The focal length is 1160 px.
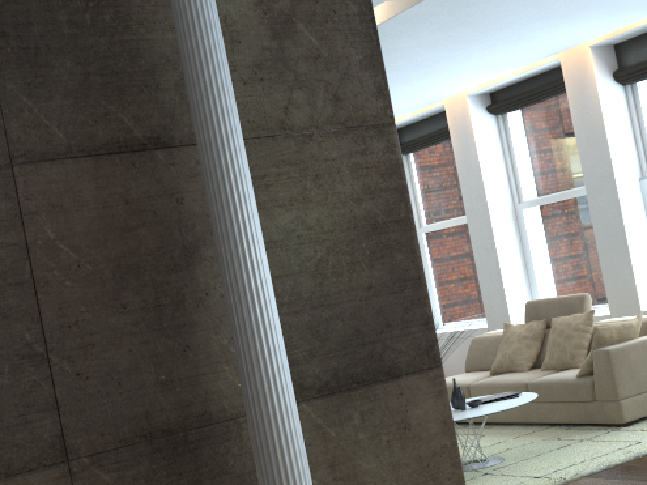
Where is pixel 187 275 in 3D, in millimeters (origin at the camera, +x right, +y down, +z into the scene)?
(-483, 117, 4205)

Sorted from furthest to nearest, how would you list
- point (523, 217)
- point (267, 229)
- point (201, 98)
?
point (523, 217), point (267, 229), point (201, 98)

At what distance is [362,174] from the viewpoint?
4.61m

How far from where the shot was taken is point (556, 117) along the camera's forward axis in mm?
10901

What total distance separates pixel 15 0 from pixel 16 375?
4.15 ft

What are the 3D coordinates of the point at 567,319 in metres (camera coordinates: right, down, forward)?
(1.97, 0.62, 9.22)

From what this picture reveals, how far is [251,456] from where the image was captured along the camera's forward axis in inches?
167

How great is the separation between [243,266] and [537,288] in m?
7.84

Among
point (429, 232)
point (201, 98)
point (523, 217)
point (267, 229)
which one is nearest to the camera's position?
point (201, 98)

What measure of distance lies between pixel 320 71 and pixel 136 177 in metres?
0.88

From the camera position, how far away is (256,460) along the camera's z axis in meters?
4.00

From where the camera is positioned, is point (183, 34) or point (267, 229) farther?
point (267, 229)

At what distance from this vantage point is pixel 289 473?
3.96 metres

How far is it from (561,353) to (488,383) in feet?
2.23

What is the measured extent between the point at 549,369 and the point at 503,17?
9.61ft

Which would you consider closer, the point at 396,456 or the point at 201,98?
the point at 201,98

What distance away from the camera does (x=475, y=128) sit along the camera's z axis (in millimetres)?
11455

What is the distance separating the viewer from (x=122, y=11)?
4217mm

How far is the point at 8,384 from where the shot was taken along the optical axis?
3.87 metres

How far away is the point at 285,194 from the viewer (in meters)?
4.43

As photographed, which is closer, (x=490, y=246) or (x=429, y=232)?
(x=490, y=246)

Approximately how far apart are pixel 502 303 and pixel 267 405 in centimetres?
774

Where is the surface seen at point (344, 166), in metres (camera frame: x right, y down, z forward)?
(0.08, -0.30, 4.57)
